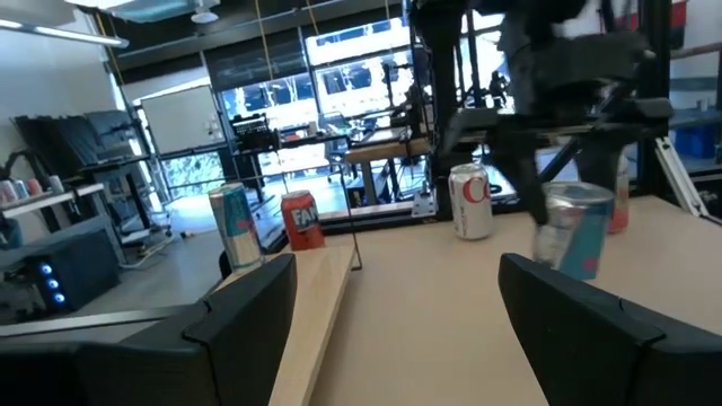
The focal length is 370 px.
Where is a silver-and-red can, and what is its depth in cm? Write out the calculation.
Pixel: (469, 191)
Opposite edges: (467, 163), (473, 239)
Apparent size = sqrt((473 - 467)^2 + (239 - 163)^2) = 76 px
Actual size ≈ 12.7 cm
Distance = focal length * actual size / apparent size = 370 * 12.7 / 76 = 61.8 cm
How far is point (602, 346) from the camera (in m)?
0.067
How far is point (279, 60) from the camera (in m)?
3.285
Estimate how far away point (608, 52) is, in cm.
28.1
